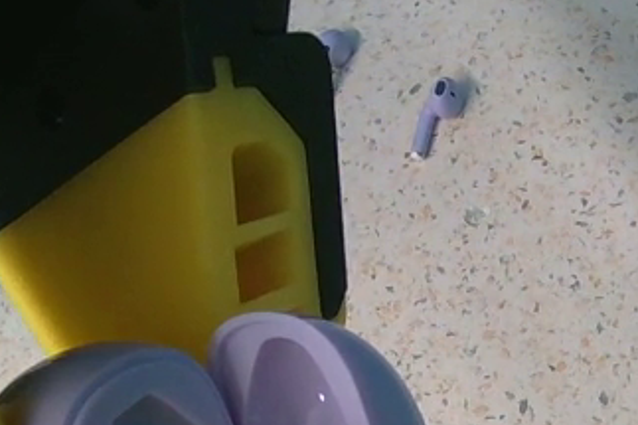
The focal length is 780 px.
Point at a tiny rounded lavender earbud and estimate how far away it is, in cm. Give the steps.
Pixel: (447, 101)
Endpoints: (417, 159), (455, 83)
Size in the image = sqrt((455 - 417)^2 + (159 - 83)^2) = 85 px
Real size ≈ 3.2 cm
Depth = focal length * real size / size in the image = 780 * 3.2 / 85 = 29.4 cm
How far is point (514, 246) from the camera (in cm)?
27.9
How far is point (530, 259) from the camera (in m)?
0.275
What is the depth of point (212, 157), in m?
0.098
